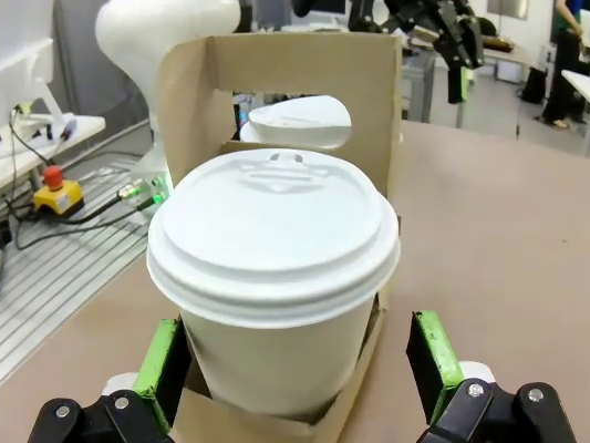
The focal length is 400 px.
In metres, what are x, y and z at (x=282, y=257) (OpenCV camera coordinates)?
(-0.003, 0.009, 0.105)

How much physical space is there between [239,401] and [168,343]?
45 millimetres

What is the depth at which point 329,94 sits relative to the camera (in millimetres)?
161

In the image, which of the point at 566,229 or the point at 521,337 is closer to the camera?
the point at 521,337

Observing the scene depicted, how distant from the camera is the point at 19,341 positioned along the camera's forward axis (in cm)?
45.6

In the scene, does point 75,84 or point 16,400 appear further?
point 75,84

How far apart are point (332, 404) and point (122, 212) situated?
64.4cm

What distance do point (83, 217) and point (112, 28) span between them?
1.290 ft

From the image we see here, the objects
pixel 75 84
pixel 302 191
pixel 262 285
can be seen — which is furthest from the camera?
pixel 75 84

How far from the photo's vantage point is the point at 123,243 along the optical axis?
657 mm

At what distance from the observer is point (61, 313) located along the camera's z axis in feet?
1.669

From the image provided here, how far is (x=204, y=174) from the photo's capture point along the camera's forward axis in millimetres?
138

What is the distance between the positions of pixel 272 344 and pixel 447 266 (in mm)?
297

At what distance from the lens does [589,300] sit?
0.312 meters

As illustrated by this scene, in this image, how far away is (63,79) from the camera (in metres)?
2.903

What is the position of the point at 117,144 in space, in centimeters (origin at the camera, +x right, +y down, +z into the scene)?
(-145.5, -63.8, 306.1)

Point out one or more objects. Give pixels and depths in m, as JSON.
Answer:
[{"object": "cup", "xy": [275, 237], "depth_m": 0.111}]

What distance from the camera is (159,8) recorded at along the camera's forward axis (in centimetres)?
51.2
